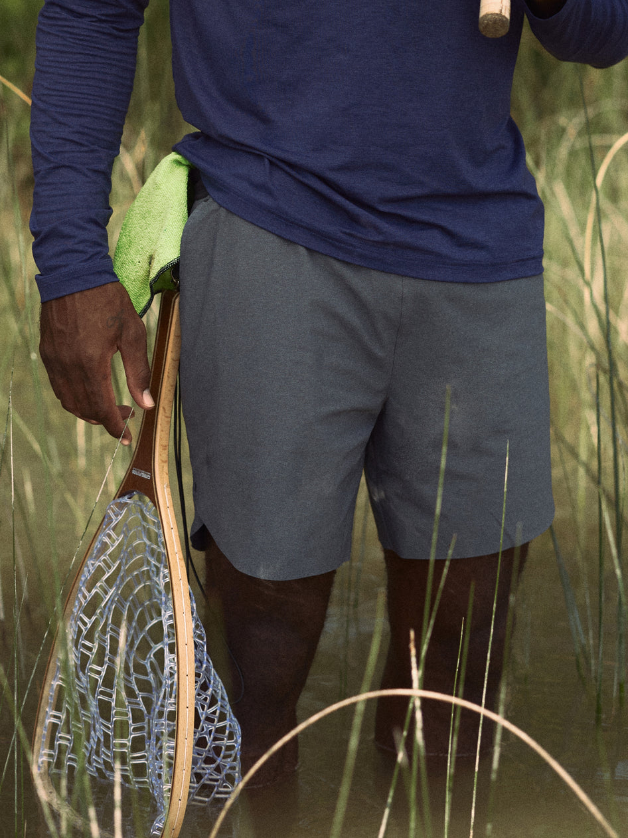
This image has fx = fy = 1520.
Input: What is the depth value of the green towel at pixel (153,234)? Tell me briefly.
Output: About 5.3 ft from the camera.
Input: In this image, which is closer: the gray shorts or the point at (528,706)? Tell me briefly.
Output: the gray shorts
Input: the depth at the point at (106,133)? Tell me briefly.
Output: It's 5.3 ft away.
